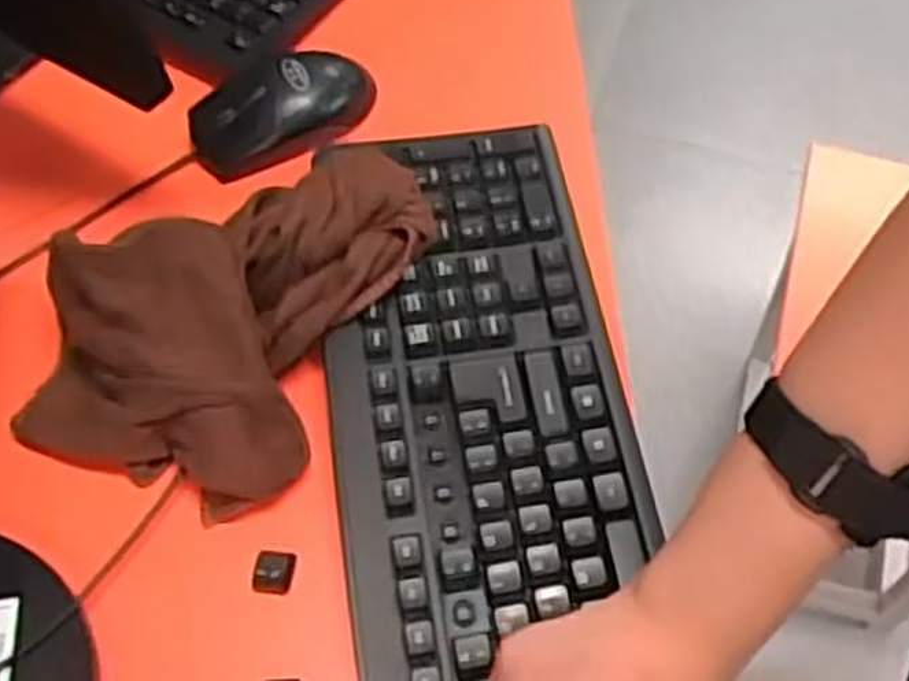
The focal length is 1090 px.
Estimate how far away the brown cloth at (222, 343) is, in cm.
52.6
